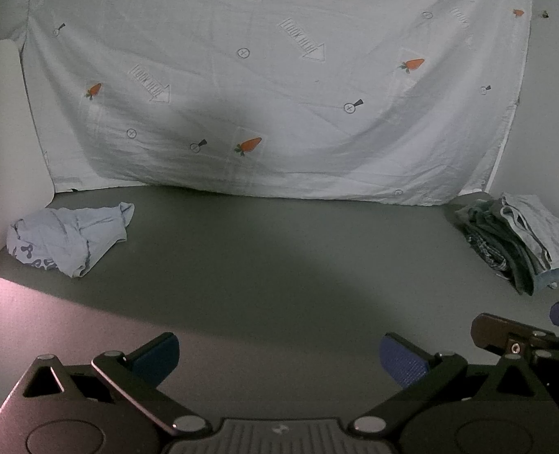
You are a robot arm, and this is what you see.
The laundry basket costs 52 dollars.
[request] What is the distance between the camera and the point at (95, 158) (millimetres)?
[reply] approx. 804 millimetres
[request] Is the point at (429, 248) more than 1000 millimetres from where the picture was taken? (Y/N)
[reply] N
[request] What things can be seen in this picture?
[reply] Crumpled cloths, folded fabric, a printed sheet, a grey surface and a gripper
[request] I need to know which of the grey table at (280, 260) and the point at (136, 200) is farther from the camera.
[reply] the point at (136, 200)
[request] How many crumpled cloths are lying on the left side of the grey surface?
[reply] There is one crumpled cloth on the left side.
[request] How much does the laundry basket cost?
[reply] The laundry basket costs 52 dollars.
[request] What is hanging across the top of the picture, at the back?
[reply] A pale printed sheet
